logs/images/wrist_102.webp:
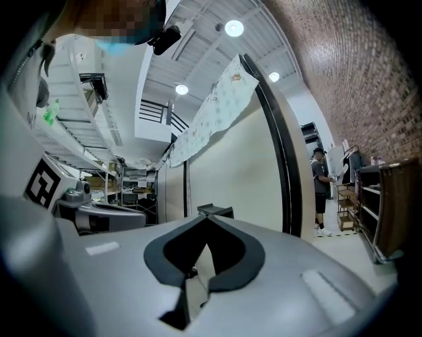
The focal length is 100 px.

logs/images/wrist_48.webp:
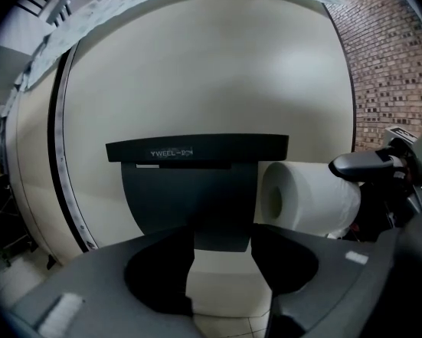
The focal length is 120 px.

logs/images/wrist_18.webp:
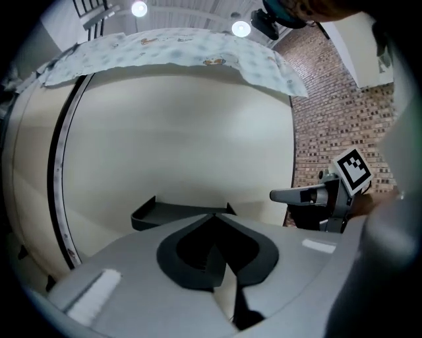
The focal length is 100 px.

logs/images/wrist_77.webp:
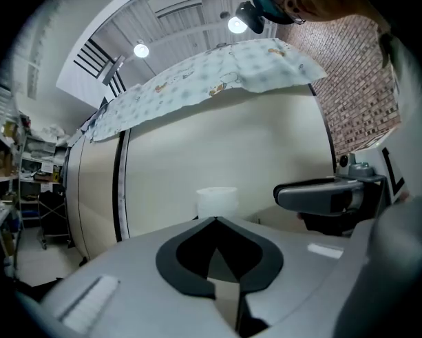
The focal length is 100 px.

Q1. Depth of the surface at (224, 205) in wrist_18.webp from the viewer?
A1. roughly 0.24 m

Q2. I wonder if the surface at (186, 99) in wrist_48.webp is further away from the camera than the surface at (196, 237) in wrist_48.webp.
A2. yes

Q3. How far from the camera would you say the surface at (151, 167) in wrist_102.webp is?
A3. roughly 3.07 m

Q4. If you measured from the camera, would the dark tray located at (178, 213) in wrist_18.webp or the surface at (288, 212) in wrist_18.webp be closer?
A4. the dark tray located at (178, 213) in wrist_18.webp

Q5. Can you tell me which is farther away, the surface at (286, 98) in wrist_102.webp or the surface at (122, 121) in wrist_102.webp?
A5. the surface at (122, 121) in wrist_102.webp

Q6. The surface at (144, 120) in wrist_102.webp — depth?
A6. roughly 2.42 m

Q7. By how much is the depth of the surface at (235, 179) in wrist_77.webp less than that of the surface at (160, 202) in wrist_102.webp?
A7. 1.63 m

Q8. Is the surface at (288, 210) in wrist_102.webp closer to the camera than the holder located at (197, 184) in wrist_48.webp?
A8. no

